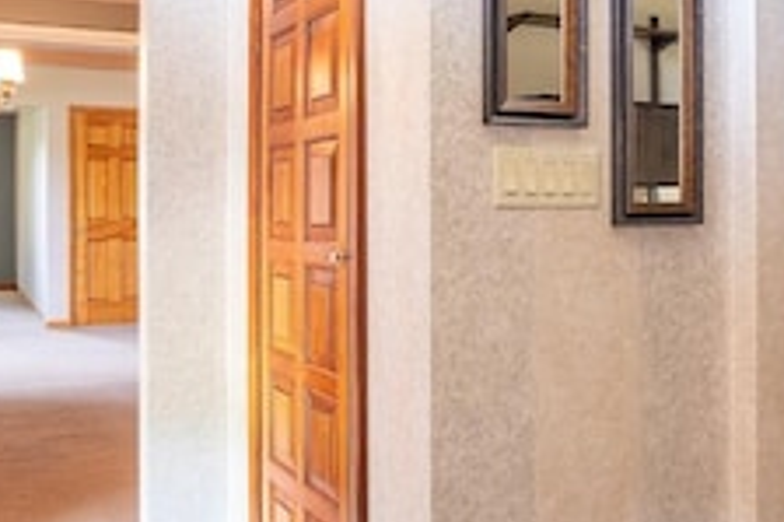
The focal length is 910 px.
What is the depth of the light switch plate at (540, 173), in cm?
195.2
